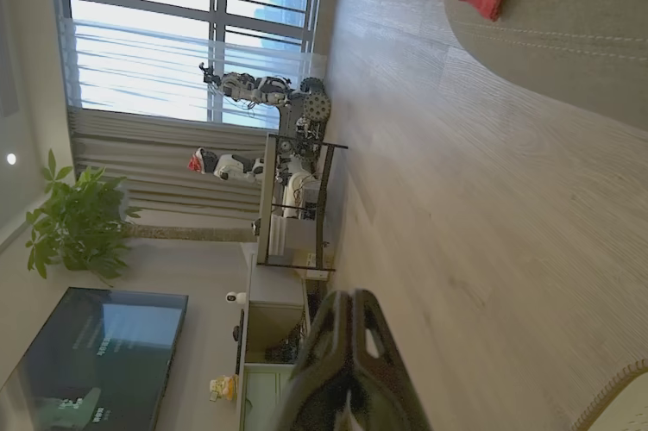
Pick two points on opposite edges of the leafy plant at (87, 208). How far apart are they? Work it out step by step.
Physical size ≈ 80.6 cm
Edges: (67, 267), (101, 169)
Size in the image = √((101 − 67)² + (267 − 169)²) = 104 px
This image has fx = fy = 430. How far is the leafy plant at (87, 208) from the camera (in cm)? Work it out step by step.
Depth = focal length × physical size / size in the image = 430 × 80.6 / 104 = 333.2 cm
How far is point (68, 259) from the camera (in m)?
3.230
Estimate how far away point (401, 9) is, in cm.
167.6
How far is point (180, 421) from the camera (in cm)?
218.5
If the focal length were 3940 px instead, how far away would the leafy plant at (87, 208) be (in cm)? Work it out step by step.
Depth = focal length × physical size / size in the image = 3940 × 80.6 / 104 = 3053.5 cm
